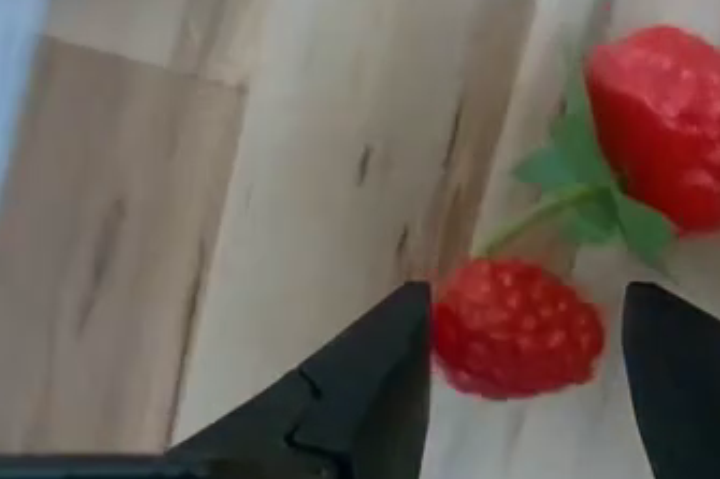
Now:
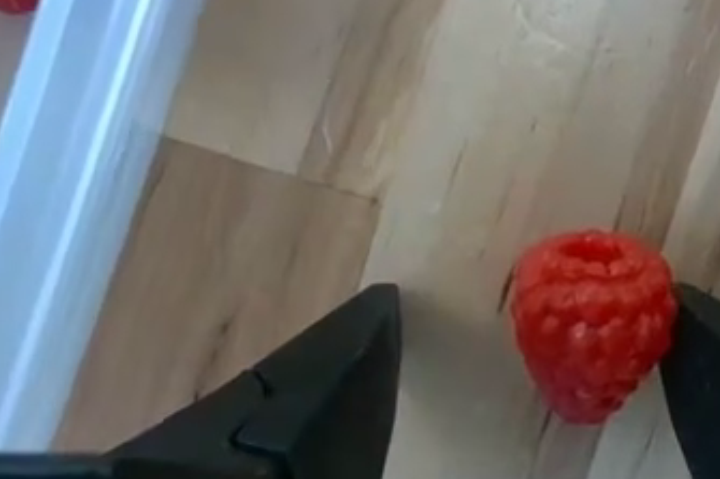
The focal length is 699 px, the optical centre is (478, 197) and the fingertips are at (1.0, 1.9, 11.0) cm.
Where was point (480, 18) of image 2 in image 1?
out of view
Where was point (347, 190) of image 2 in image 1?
[216, 80]
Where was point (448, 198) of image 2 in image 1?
[304, 86]
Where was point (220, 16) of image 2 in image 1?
out of view
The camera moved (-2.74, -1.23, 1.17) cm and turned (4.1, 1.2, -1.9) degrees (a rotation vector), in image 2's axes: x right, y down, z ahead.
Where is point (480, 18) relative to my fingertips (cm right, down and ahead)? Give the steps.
In image 1: out of view, so can't triangulate
Depth ≈ 10.8 cm
Right of the camera = (x - centre x) × depth / focal length = (480 - 478) × 10.8 / 699 = 0.0 cm
Down from the camera = (y - centre y) × depth / focal length = (18 - 197) × 10.8 / 699 = -2.8 cm
From the fingertips = (right, down, depth) - fingertips = (0.0, -2.8, 10.8) - (1.0, 1.9, 11.0) = (-1.0, -4.7, -0.2) cm
Would closing now pinch that exact spot? no
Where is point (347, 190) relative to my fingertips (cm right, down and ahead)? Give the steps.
In image 1: (216, 80)
Lens distortion: small
Without the rotation = (216, 80) rotated by (-4.1, -1.2, 1.9) degrees = (205, 121)
Parallax in x = 205 - 347 = -142 px
Pixels from centre = 205 - 478 = -273 px
Depth = (focal length × move right - pixels from centre × move ahead) / parallax = (699 × (-2.74) - (-273) × 1.17) / (-142) = (-1915.26 - (-319.41)) / (-142) = -1595.85 / (-142) = 11.2 cm
Right of the camera = (x - centre x) × depth / focal length = (347 - 478) × 11.2 / 699 = -2.1 cm
Down from the camera = (y - centre y) × depth / focal length = (190 - 197) × 11.2 / 699 = -0.1 cm
From the fingertips = (right, down, depth) - fingertips = (-2.1, -0.1, 11.2) - (1.0, 1.9, 11.0) = (-3.1, -2.0, 0.2) cm
Would closing now pinch that exact spot? maybe
